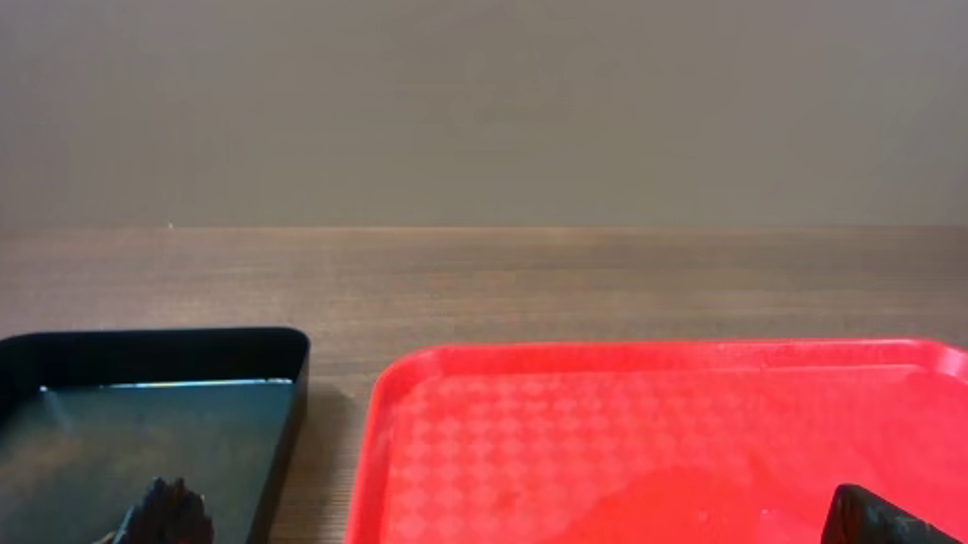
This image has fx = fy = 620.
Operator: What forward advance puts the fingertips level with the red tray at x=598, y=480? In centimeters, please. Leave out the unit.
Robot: 18.1
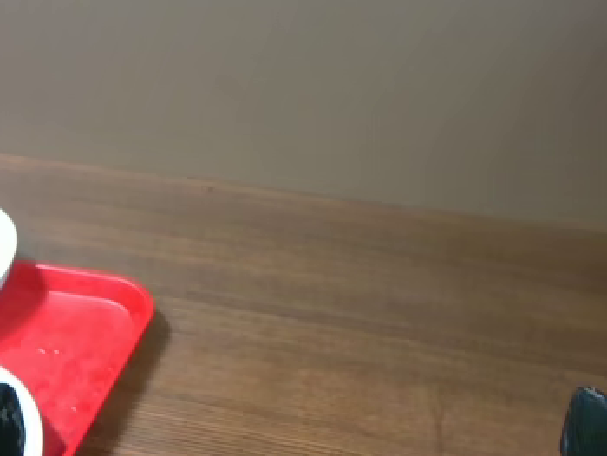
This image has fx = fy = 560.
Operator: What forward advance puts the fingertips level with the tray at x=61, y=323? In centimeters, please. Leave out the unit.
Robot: 24.6
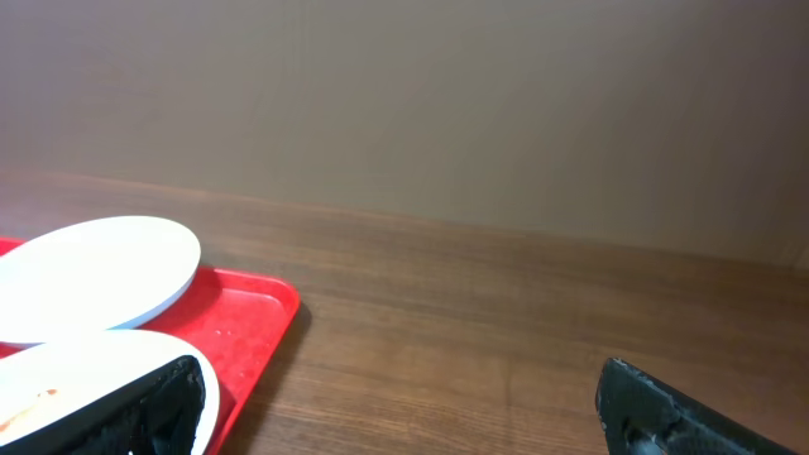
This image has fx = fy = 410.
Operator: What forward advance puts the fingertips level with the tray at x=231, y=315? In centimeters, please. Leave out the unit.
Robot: 24.1
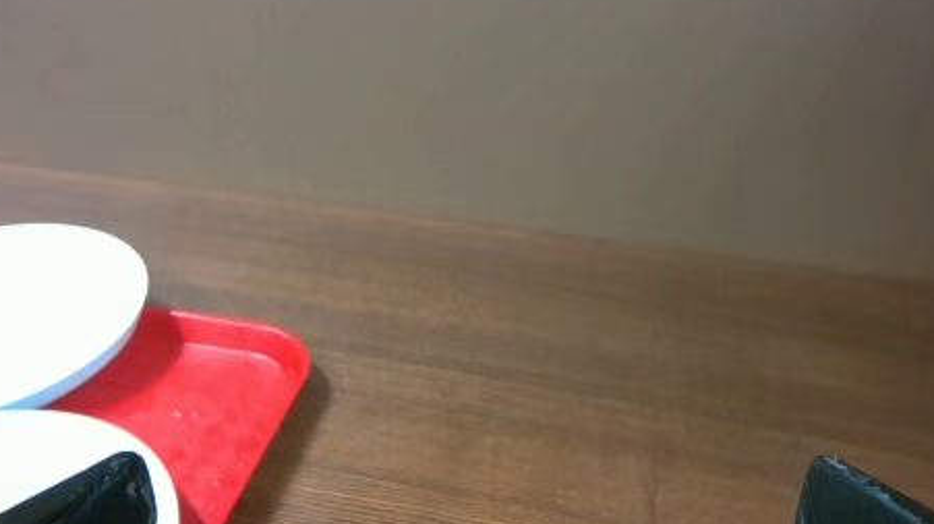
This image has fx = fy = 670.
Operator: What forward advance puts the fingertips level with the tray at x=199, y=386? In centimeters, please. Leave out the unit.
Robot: 24.1
